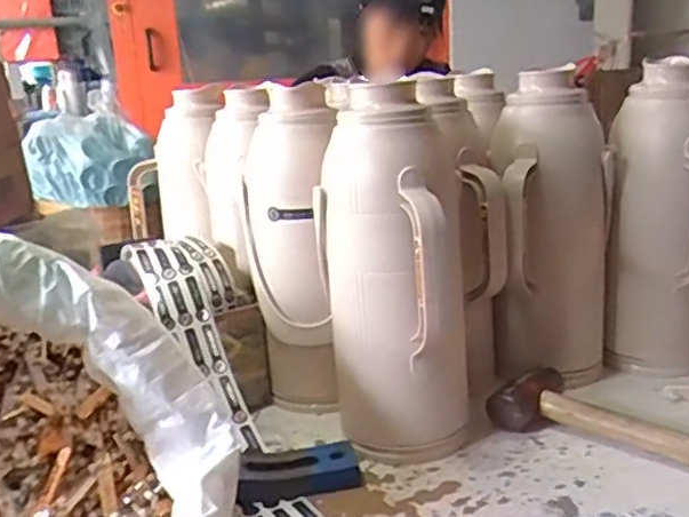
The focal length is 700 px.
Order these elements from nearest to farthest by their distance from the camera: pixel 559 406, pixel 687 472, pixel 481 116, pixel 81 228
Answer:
pixel 687 472 < pixel 559 406 < pixel 481 116 < pixel 81 228

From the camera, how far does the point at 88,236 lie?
2285mm

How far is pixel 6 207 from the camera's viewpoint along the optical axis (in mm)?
2027

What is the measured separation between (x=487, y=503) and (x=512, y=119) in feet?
1.40

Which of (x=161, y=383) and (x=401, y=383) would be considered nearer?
(x=161, y=383)

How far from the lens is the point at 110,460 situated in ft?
1.90

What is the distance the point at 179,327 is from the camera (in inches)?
30.12

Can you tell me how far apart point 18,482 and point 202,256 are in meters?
0.35

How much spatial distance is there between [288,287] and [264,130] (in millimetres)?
177

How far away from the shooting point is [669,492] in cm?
60.9

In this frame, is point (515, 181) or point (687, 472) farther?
point (515, 181)

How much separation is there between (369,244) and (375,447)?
0.20 m

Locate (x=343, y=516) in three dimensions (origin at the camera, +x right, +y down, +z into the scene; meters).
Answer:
(-0.001, 0.223, 0.609)

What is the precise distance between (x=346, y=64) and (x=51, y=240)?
1121 millimetres

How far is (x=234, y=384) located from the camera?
2.481 ft

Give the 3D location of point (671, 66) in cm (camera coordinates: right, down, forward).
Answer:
(37.3, -21.9, 78.7)

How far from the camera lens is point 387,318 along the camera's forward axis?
0.65 m

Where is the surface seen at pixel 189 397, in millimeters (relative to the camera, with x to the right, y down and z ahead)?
(-122, 109, 558)

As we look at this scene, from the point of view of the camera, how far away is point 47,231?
7.343 feet

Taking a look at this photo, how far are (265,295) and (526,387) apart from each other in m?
0.30

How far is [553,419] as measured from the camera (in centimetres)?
72.3

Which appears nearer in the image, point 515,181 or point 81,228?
point 515,181

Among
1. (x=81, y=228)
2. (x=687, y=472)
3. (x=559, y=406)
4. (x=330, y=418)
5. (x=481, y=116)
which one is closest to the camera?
(x=687, y=472)
